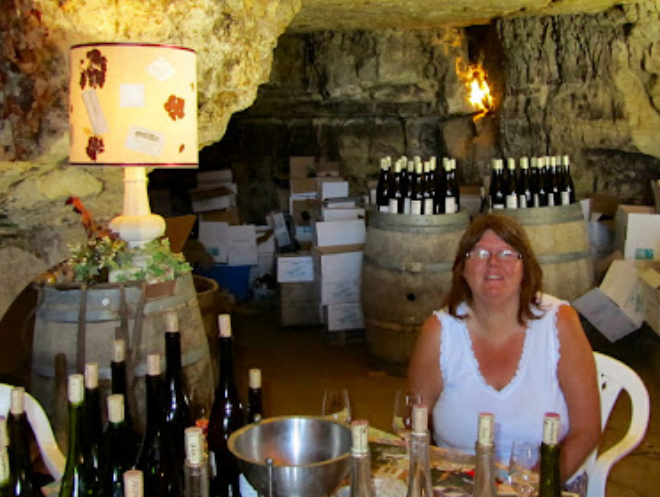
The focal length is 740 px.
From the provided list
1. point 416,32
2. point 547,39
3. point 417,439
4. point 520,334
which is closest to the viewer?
point 417,439

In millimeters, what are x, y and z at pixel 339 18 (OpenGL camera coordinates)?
(67, 1505, -4794)

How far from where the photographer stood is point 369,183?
7.21 meters

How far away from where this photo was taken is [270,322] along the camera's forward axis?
6014 mm

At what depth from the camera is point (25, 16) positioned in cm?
308

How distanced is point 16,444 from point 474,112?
5.65 metres

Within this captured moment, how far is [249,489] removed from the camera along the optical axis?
161 cm

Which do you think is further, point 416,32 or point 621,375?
point 416,32

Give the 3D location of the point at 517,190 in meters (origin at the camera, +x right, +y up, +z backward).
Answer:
(1.30, 0.40, -5.06)

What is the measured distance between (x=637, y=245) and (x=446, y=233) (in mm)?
1186

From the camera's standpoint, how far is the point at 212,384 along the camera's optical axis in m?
3.05

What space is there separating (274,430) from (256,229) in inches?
211

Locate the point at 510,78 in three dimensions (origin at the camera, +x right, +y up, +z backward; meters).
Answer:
(1.37, 1.28, -5.49)

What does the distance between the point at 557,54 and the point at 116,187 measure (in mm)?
3211

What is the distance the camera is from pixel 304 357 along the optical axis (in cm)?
511

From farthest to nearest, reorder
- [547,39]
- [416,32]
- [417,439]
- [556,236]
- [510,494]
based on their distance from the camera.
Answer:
[416,32]
[547,39]
[556,236]
[510,494]
[417,439]

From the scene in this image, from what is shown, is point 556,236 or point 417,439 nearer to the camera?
point 417,439

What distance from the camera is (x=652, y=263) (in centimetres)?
435

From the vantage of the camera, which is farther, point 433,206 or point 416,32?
point 416,32

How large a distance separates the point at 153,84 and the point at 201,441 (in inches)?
71.4

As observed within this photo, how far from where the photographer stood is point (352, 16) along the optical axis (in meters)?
4.72

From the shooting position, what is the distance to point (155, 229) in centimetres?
299

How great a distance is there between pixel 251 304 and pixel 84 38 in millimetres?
3657
